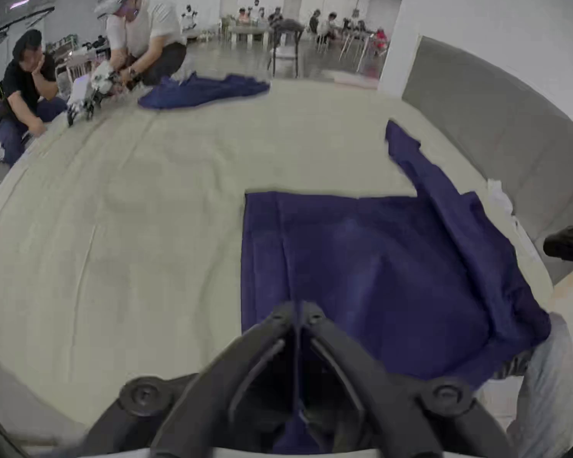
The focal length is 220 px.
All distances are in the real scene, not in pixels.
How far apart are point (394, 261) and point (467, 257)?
16.8 centimetres

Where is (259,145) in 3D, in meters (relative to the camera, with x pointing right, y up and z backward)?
(-0.064, 0.195, -0.484)

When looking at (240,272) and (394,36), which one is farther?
(394,36)

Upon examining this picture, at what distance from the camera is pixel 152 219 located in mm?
335

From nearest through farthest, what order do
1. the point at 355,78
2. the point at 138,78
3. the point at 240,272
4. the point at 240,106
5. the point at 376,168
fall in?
1. the point at 240,272
2. the point at 376,168
3. the point at 240,106
4. the point at 138,78
5. the point at 355,78

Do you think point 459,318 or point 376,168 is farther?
point 376,168

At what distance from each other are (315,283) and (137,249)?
0.281 m

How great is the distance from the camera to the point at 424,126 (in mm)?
712

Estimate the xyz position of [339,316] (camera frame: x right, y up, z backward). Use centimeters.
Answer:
(6.9, -11.7, -27.0)

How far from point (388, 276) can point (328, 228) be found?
12.1 centimetres

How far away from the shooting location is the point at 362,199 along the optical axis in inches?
15.73

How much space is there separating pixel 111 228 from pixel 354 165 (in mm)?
520

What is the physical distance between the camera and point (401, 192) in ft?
1.433

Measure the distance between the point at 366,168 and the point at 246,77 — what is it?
69.4 cm

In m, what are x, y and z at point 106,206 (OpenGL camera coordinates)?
(-0.358, 0.038, -0.338)

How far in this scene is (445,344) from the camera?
239mm

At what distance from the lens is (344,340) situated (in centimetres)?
7.9

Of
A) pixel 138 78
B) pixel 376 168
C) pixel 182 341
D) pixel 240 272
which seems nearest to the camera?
pixel 182 341

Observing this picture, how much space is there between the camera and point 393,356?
0.236 meters

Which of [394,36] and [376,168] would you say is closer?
[376,168]

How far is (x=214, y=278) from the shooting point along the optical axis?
291mm

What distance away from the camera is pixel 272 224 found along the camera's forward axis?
347 millimetres

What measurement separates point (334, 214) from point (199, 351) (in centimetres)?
29.3
